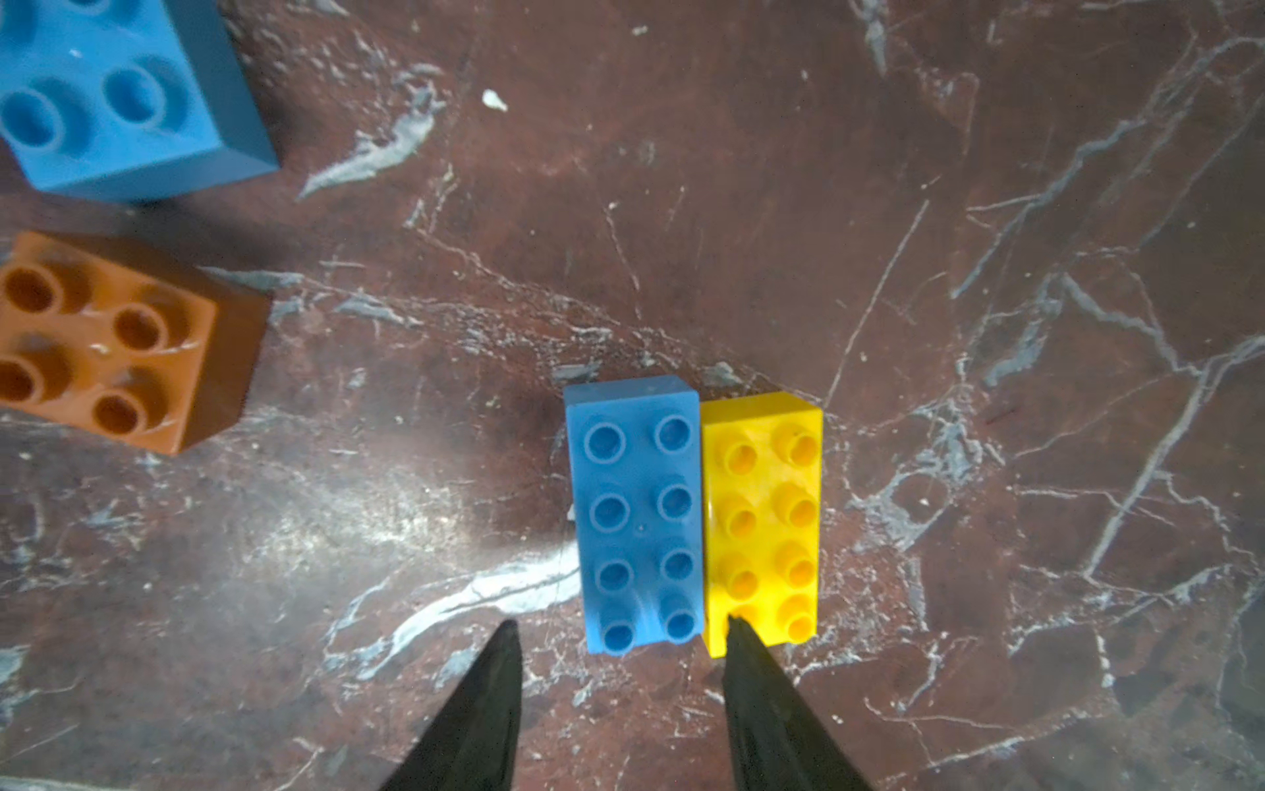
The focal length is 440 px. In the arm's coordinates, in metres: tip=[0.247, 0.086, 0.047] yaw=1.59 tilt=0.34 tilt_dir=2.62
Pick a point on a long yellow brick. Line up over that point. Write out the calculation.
Long yellow brick: at (762, 521)
Going straight down, the gripper lands at: (613, 595)
Offset right in the picture ≈ 0.039 m
Offset up in the picture ≈ 0.015 m
Picture right, in the arm's axes = (cos(yaw), sin(yaw)) = (cos(1.59), sin(1.59)) = (-0.019, 1.000)
Picture up, in the arm's axes = (-sin(yaw), cos(yaw)) = (-1.000, -0.019)
Move = offset right × picture right + offset up × picture up = 0.039 × (-0.019, 1.000) + 0.015 × (-1.000, -0.019) = (-0.016, 0.039) m
Target = tip + move = (0.247, 0.086) + (-0.016, 0.039) = (0.231, 0.125) m
Distance to move = √((-0.016)² + 0.039²) = 0.042 m
Lined up to begin with (within 0.02 m)? 0.042 ≥ 0.02, so no
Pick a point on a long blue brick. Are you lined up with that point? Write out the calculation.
Long blue brick: at (640, 513)
Going straight down, the gripper lands at: (613, 595)
Offset right in the picture ≈ 0.006 m
Offset up in the picture ≈ 0.019 m
Picture right, in the arm's axes = (cos(yaw), sin(yaw)) = (cos(1.59), sin(1.59)) = (-0.019, 1.000)
Picture up, in the arm's axes = (-sin(yaw), cos(yaw)) = (-1.000, -0.019)
Move = offset right × picture right + offset up × picture up = 0.006 × (-0.019, 1.000) + 0.019 × (-1.000, -0.019) = (-0.019, 0.006) m
Target = tip + move = (0.247, 0.086) + (-0.019, 0.006) = (0.228, 0.092) m
Distance to move = √((-0.019)² + 0.006²) = 0.01992 m
Lined up (within 0.02 m)? 0.01992 < 0.02, so yes
